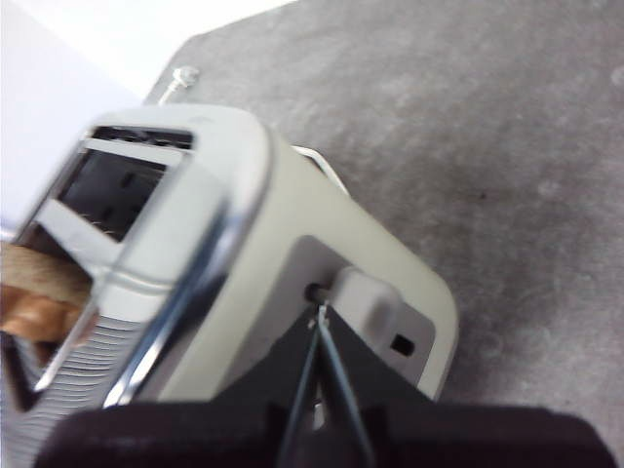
Looking at this photo, what's the depth of the toaster located at (254, 264)? (Unit: cm) Format: JSON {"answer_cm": 14.1}
Looking at this photo, what's the depth of the button located at (363, 297)? (Unit: cm) Format: JSON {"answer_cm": 14.8}
Looking at this photo, what's the depth of pixel (269, 115)? (Unit: cm) Format: JSON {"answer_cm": 55.4}
Looking at this photo, what's the depth of pixel (6, 150)? (Unit: cm) Format: JSON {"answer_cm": 95.9}
